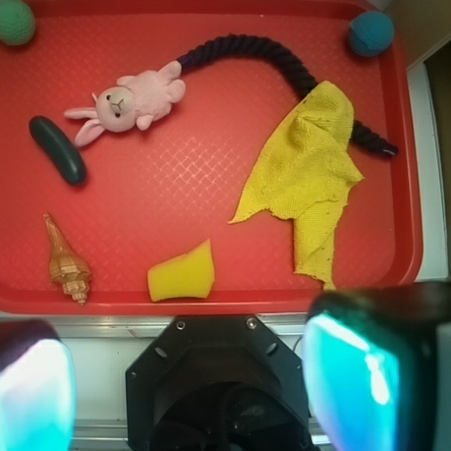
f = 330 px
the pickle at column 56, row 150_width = 0.9 inches
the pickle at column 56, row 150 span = 2.8 inches
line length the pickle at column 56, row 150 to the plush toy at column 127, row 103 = 2.8 inches
